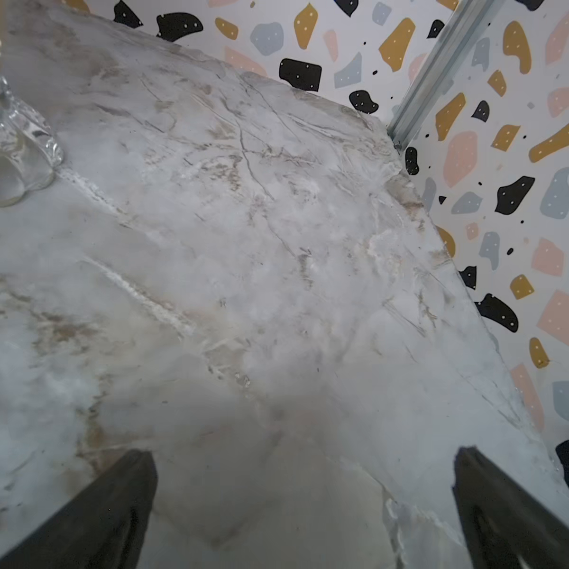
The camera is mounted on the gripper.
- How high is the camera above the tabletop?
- roughly 16.4 centimeters
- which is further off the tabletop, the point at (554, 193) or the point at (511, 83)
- the point at (511, 83)
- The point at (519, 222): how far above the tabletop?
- roughly 4.2 centimeters
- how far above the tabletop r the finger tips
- roughly 6.7 centimeters
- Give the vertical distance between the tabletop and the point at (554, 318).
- roughly 2.1 centimeters
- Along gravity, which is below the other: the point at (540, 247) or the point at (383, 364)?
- the point at (383, 364)
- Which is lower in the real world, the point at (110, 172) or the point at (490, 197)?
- the point at (110, 172)
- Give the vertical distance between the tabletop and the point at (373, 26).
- roughly 7.8 centimeters
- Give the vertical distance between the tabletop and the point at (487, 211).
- roughly 2.2 centimeters
